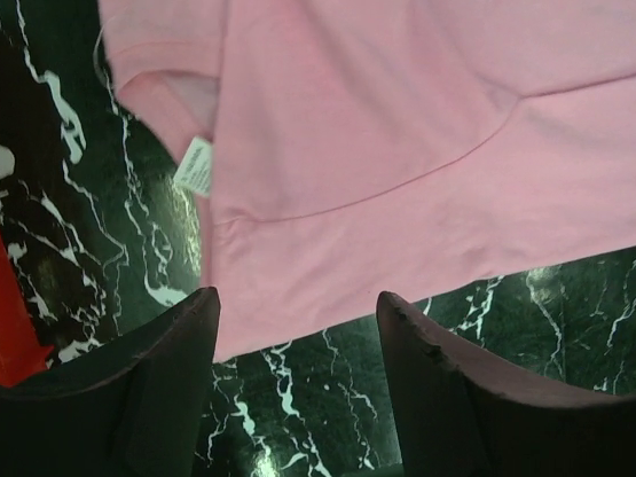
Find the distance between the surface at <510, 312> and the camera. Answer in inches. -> About 12.8 inches
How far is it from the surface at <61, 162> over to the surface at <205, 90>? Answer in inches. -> About 3.9 inches
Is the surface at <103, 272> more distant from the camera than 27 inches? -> No
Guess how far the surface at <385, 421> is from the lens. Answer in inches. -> About 13.3 inches
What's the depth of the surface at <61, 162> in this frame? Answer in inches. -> About 10.6 inches
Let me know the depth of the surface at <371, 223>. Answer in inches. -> About 11.3 inches
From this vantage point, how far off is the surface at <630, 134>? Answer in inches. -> About 11.6 inches
